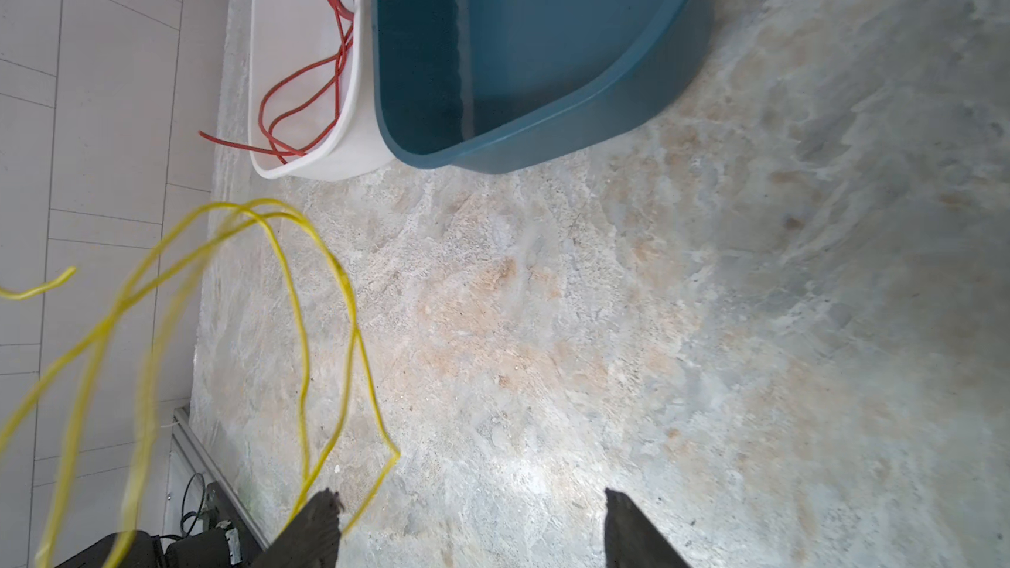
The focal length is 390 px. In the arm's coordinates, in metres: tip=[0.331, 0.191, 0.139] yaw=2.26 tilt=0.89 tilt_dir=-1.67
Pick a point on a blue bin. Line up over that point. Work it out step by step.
Blue bin: at (541, 18)
Going straight down, the gripper lands at: (634, 427)
Error right in the image ≈ -0.036 m
Error up in the image ≈ 0.210 m
Image right, in the arm's axes = (cos(yaw), sin(yaw)) = (cos(2.26), sin(2.26)) = (-0.636, 0.772)
Image up, in the arm's axes = (-sin(yaw), cos(yaw)) = (-0.772, -0.636)
Move = error right × image right + error up × image up = -0.036 × (-0.636, 0.772) + 0.210 × (-0.772, -0.636) = (-0.139, -0.161) m
New position = tip + move = (0.331, 0.191) + (-0.139, -0.161) = (0.192, 0.030) m
Length of the move = √((-0.139)² + (-0.161)²) = 0.213 m
Lined up before moving (within 0.02 m)? 0.213 ≥ 0.02, so no
